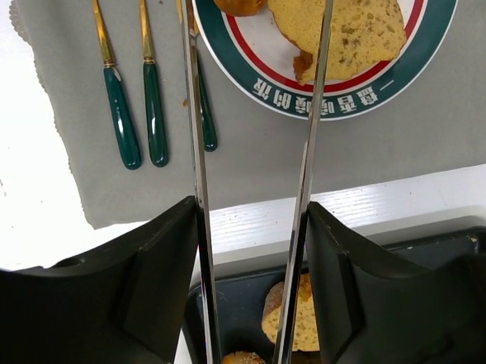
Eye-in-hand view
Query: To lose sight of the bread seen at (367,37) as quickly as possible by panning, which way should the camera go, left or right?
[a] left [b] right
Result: [a] left
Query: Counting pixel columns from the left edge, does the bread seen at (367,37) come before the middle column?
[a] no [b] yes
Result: [a] no
